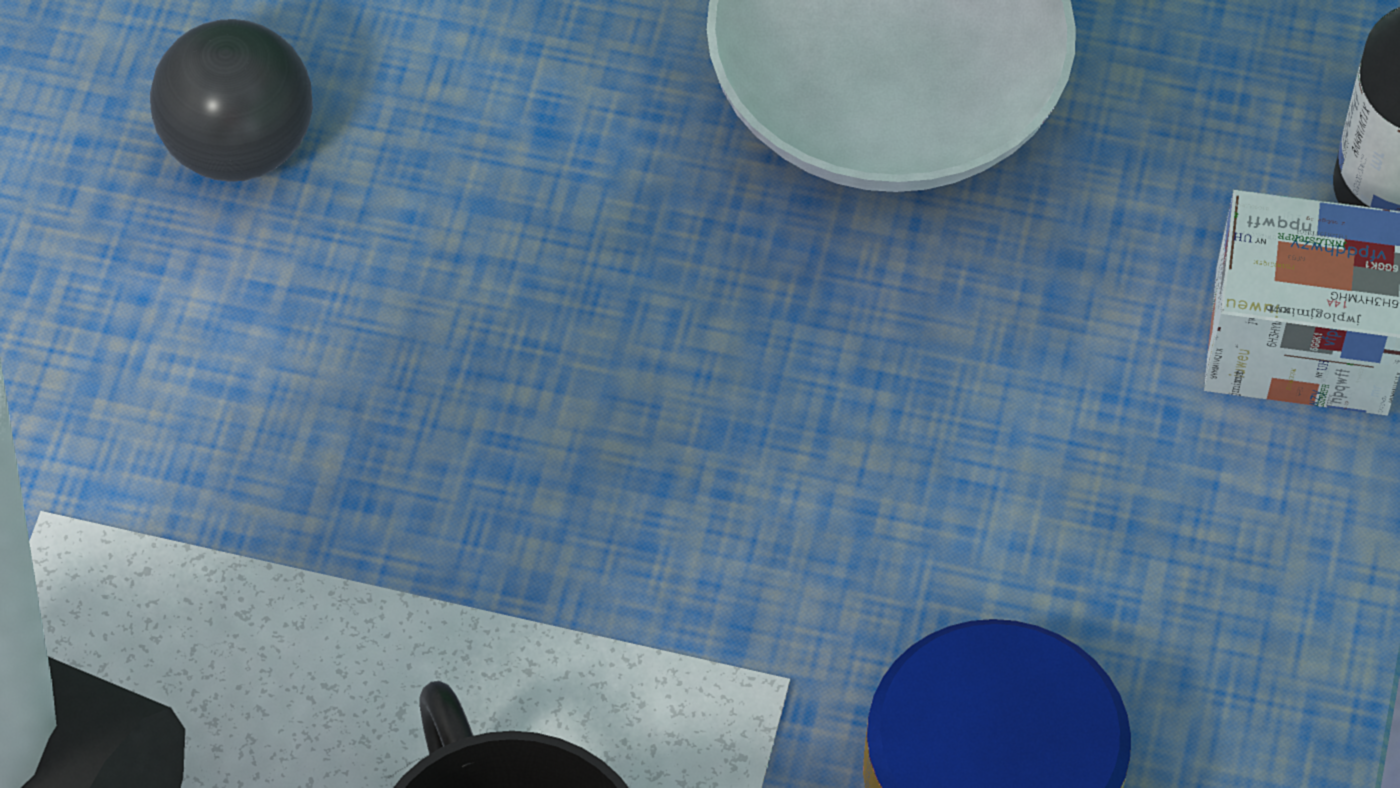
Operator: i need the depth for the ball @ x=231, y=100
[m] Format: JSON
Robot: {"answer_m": 1.50}
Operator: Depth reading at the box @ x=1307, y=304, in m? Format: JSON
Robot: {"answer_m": 1.47}
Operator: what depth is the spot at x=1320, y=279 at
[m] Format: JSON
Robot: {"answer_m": 1.47}
